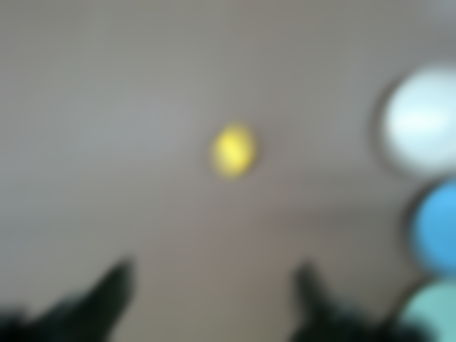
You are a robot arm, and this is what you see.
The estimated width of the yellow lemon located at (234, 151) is 6.4 centimeters.
